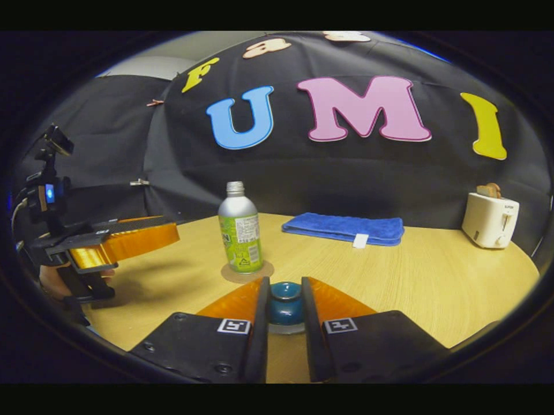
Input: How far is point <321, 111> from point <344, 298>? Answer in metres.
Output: Looks like 0.530 metres.
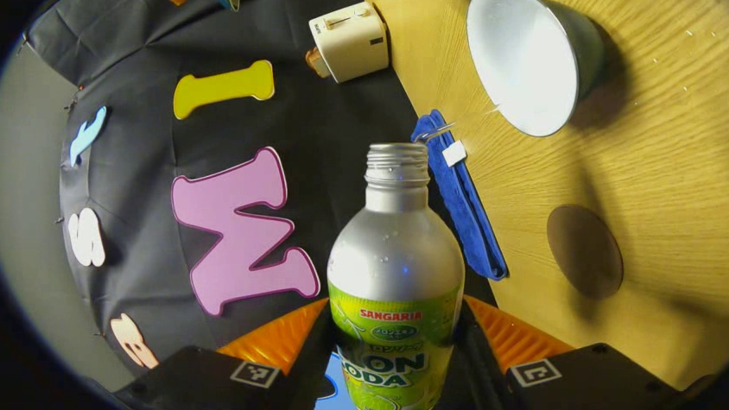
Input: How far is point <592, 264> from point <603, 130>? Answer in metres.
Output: Looks like 0.101 metres.
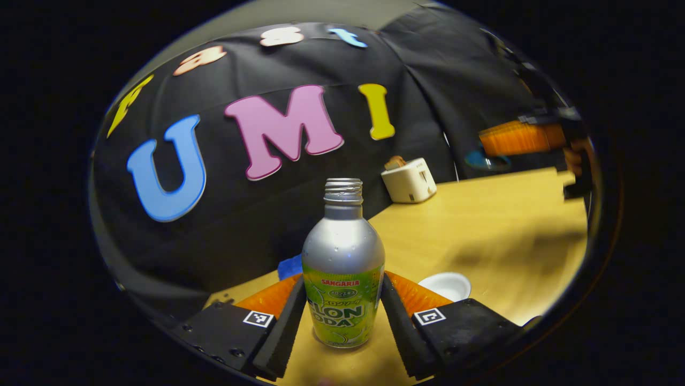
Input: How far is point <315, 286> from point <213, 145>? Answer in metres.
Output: Looks like 0.378 metres.
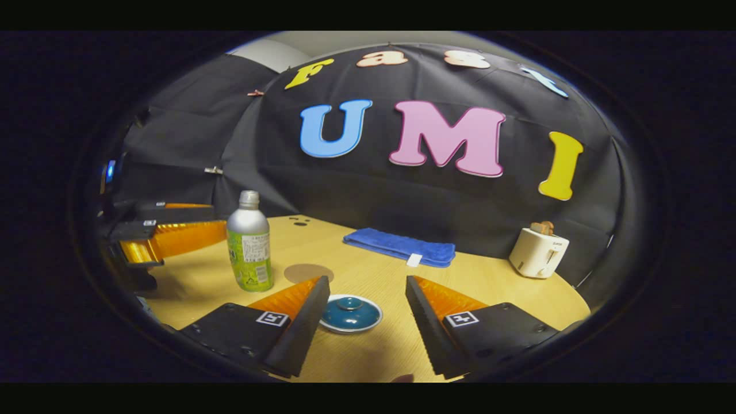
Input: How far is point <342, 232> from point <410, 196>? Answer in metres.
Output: Looks like 0.291 metres.
